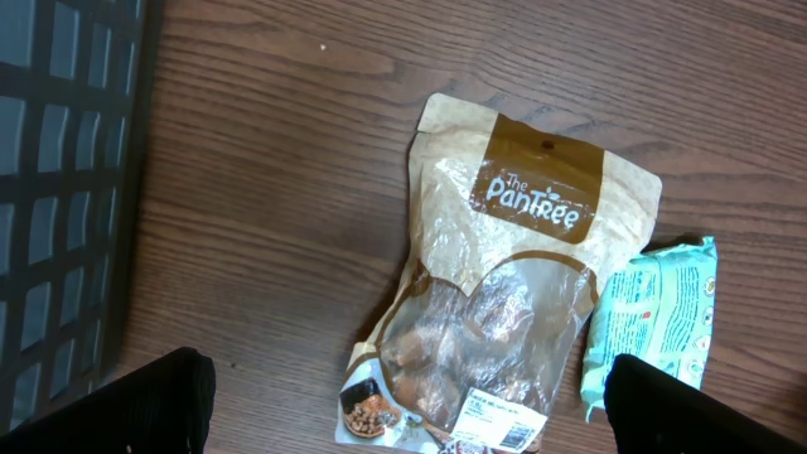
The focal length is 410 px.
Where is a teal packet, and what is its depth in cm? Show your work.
Pixel: (653, 310)
Edge pixels: (592, 322), (709, 335)
Size in the image = sqrt((709 - 592)**2 + (335 - 322)**2) = 118 px
Physical size ~ 7.6 cm
Distance from the camera = focal length * physical size / size in the image = 410 * 7.6 / 118 = 26.4 cm
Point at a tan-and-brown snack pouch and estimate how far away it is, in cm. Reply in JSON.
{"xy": [534, 207], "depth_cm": 23.2}
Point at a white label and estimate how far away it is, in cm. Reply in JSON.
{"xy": [499, 424], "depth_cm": 24.8}
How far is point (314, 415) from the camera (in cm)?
28.3
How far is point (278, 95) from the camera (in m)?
0.249
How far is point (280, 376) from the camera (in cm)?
27.7
